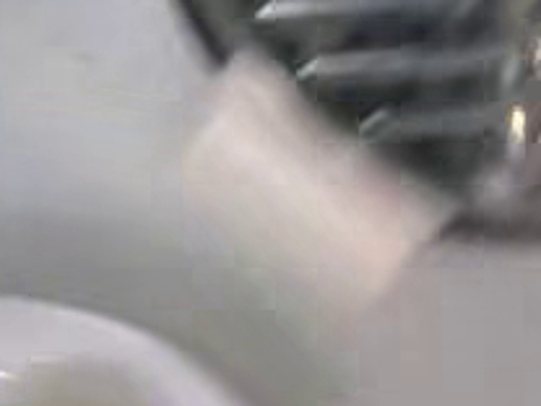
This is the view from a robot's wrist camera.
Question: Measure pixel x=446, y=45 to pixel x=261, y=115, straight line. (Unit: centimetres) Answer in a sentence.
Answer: A string stretched from pixel x=446, y=45 to pixel x=261, y=115 would measure 9.2 centimetres.

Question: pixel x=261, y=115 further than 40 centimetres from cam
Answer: no

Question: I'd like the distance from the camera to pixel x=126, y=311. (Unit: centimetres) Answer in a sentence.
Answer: The camera sees pixel x=126, y=311 at a depth of 47.4 centimetres.

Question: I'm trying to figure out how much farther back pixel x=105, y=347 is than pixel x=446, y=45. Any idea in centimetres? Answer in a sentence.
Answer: Depth-wise, pixel x=105, y=347 exceeds pixel x=446, y=45 by 12.1 centimetres.

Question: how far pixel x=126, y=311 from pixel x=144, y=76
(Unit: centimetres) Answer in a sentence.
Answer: A straight line from pixel x=126, y=311 to pixel x=144, y=76 would be 12.2 centimetres long.

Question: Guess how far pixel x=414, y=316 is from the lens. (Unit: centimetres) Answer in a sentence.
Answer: From the viewpoint of this photo, pixel x=414, y=316 is 47.7 centimetres away.

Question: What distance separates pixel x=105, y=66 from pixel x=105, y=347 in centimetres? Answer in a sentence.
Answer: Between pixel x=105, y=66 and pixel x=105, y=347, the distance is 14.5 centimetres.

